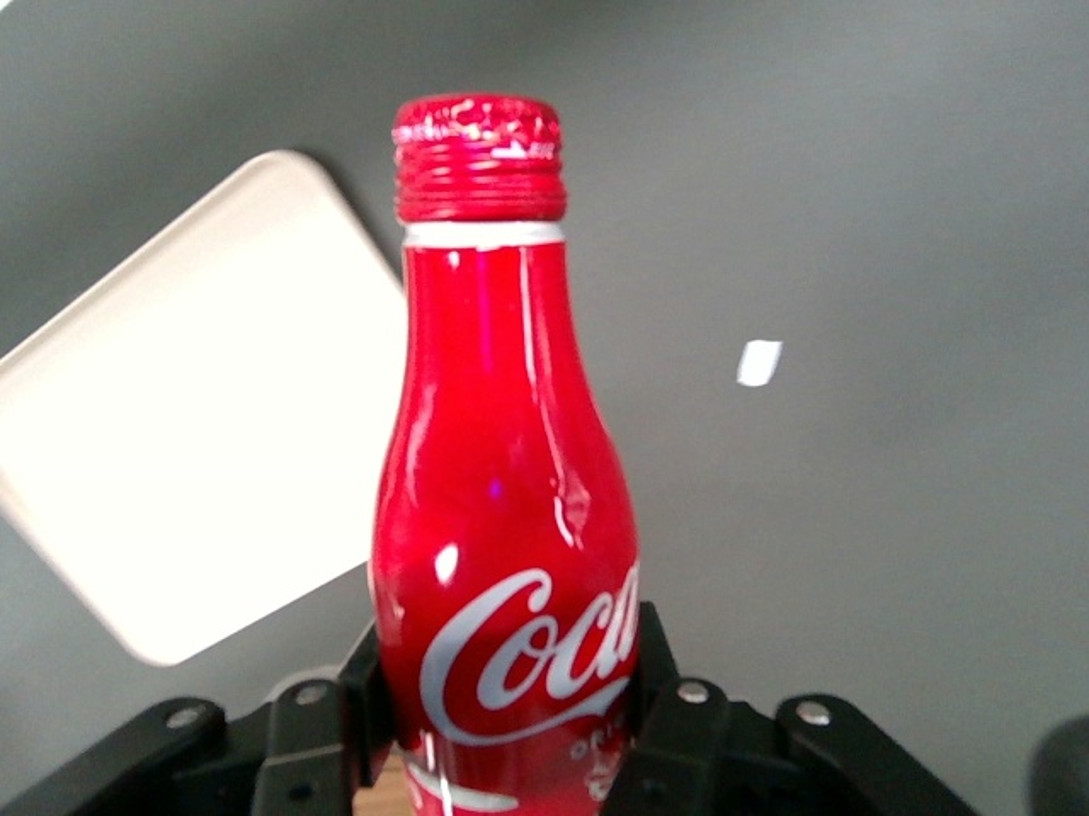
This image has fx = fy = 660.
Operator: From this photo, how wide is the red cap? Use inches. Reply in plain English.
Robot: The width across the red cap works out to 0.9 inches.
